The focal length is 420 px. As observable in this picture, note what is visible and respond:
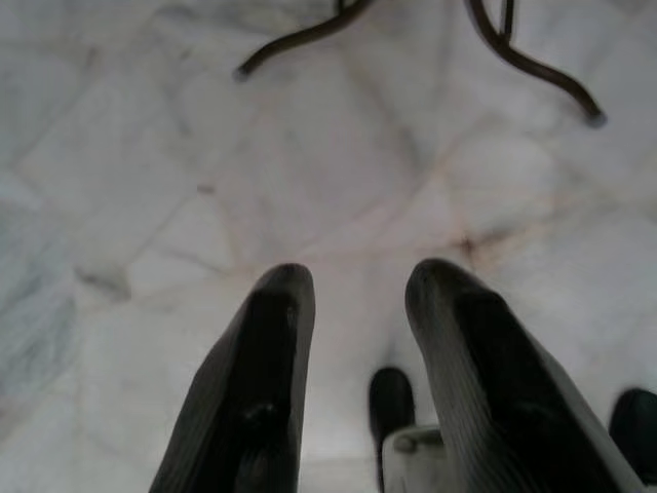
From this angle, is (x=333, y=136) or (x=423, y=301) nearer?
(x=423, y=301)

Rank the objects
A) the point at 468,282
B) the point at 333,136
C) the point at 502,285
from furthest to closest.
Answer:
the point at 333,136, the point at 502,285, the point at 468,282

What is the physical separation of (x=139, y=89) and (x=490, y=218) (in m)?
0.696

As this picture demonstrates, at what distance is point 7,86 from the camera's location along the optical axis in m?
0.830

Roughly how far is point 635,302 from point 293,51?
73.0 cm

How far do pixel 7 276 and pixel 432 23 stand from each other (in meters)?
0.939

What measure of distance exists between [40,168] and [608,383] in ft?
3.458

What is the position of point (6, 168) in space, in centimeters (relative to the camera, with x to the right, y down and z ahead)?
(-63.9, -16.0, 81.3)

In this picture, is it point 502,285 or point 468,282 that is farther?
point 502,285

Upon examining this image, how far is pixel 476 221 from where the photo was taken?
2.197 feet

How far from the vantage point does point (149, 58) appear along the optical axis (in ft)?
2.661

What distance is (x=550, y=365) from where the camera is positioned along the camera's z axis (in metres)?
0.064

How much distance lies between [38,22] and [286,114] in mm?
556

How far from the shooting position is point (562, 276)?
2.099 ft

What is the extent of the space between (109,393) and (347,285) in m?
0.438

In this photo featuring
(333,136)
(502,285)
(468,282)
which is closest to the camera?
(468,282)

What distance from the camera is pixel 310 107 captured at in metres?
0.785

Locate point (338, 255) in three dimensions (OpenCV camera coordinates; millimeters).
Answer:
(11, 9, 685)

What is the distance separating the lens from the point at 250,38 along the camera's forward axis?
0.806 metres

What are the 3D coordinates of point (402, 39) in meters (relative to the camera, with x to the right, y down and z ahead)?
(0.137, -0.406, 0.797)

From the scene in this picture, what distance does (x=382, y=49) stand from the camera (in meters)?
0.798

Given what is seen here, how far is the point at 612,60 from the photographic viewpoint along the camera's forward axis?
30.33 inches
